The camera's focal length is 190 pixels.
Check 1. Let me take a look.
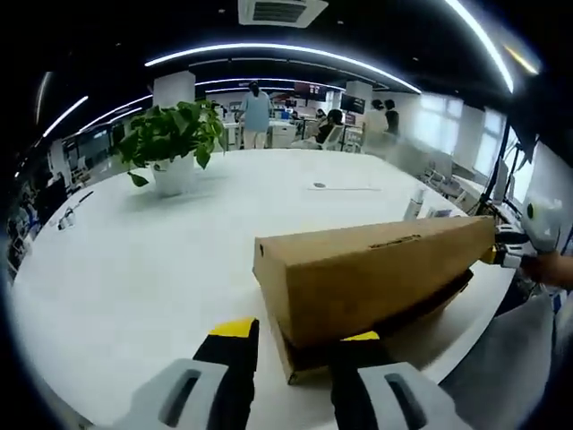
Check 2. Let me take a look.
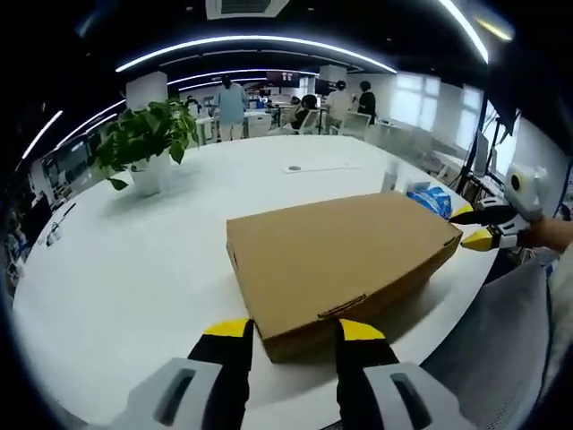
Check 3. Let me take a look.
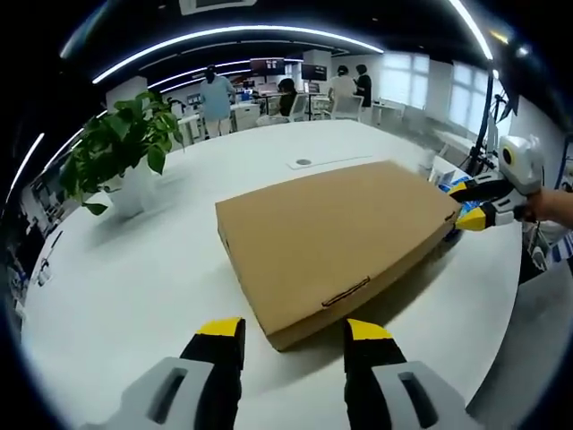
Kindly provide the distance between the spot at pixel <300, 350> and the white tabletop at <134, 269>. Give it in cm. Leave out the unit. 30.2
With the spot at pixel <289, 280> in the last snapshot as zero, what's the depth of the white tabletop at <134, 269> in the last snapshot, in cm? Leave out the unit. 11.3
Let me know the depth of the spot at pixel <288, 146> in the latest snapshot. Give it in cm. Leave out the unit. 60.0
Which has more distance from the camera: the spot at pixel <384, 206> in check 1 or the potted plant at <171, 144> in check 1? spot at pixel <384, 206> in check 1
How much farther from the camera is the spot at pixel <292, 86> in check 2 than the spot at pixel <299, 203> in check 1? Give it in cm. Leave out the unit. 202.1
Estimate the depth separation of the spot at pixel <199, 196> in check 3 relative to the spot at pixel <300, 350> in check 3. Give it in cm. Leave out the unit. 22.4
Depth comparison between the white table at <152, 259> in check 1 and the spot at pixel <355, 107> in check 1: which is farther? spot at pixel <355, 107> in check 1
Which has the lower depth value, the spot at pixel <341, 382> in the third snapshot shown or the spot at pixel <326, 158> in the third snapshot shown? spot at pixel <341, 382> in the third snapshot shown
